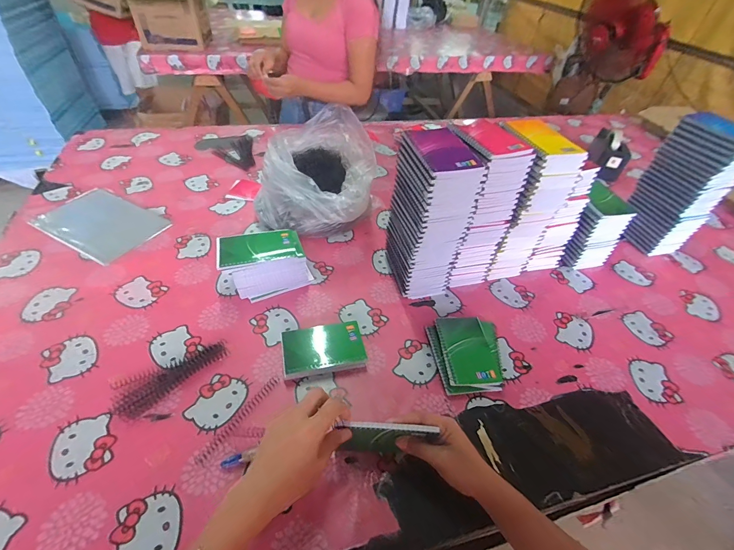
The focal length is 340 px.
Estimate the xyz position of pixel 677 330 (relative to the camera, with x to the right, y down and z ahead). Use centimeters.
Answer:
(63.8, 11.5, 70.8)

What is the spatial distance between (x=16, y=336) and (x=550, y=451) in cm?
87.1

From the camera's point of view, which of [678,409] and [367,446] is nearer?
[367,446]

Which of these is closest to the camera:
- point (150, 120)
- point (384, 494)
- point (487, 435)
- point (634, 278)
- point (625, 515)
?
point (384, 494)

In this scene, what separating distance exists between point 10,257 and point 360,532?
2.751 feet

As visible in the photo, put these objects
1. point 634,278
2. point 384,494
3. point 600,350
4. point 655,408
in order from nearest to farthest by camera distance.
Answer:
point 384,494
point 655,408
point 600,350
point 634,278

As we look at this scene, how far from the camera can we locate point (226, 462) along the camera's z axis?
449mm

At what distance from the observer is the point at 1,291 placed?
25.04 inches

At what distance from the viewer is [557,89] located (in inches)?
93.12

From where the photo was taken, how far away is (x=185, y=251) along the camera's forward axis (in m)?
0.737

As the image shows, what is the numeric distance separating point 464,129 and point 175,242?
63.8cm

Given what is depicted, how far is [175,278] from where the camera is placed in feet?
2.246

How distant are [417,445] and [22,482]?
0.494 m

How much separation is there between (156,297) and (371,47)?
1.040 meters

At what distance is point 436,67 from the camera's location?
2.247 m

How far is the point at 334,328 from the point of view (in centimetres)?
58.6

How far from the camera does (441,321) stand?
63.3 centimetres

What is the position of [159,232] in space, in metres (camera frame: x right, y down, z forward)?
(-0.473, -0.097, 0.787)

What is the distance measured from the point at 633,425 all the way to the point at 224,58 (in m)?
2.283

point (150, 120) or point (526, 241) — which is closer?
point (526, 241)

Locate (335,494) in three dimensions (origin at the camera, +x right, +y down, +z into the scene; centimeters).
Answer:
(-4.1, 28.6, 44.7)

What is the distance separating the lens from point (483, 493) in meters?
0.417

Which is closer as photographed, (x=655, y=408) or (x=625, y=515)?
(x=655, y=408)
